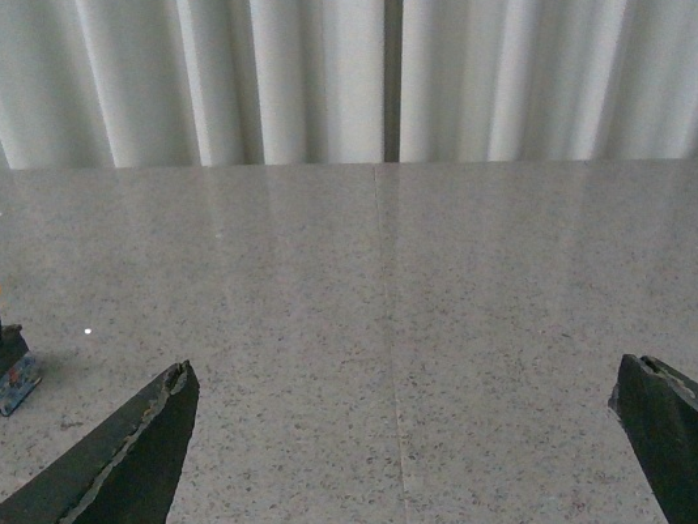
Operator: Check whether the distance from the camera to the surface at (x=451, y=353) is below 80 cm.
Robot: Yes
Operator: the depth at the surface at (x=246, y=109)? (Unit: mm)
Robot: 670 mm
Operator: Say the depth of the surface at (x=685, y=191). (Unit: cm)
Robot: 56.7 cm
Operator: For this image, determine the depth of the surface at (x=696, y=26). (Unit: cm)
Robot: 60.6 cm
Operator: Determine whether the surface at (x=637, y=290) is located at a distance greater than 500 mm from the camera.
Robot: No
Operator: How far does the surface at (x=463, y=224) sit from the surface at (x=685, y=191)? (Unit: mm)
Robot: 271 mm
